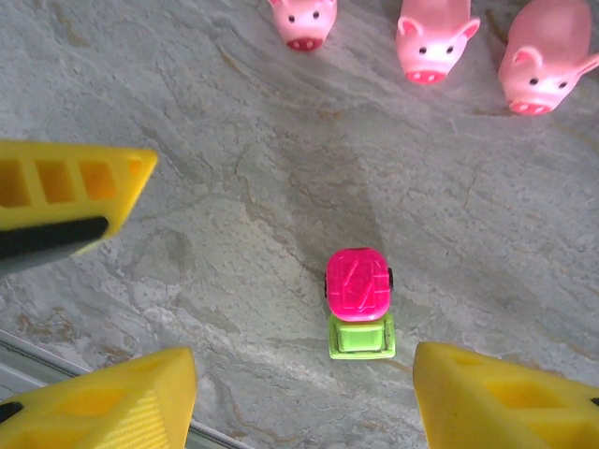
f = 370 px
I'd like the distance from the camera to the spot at pixel (442, 53). Give it in cm. Round it. Number only.
16

Give the depth of the pink-topped car at (358, 309) relative to the camera. Give it in cm. Round it. Number only.
14

Which is closer to where the photo was taken from, the spot at pixel (176, 263) or the spot at pixel (562, 100)?
spot at pixel (562, 100)

How far from the pink-topped car at (358, 309) is the spot at pixel (270, 28), in cm? Round it. Number only.
15

Estimate the camera's range to the spot at pixel (165, 142). Give it in cm. Round it. Number only.
19

